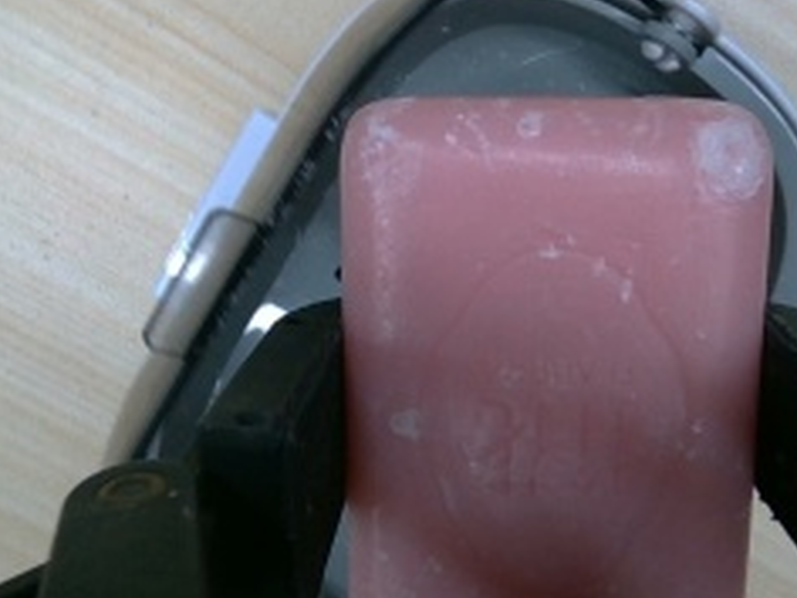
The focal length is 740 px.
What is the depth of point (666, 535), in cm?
8.4
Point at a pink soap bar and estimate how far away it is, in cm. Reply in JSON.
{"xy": [558, 217], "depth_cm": 7.9}
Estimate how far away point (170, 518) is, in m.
0.06
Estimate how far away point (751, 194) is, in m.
0.08
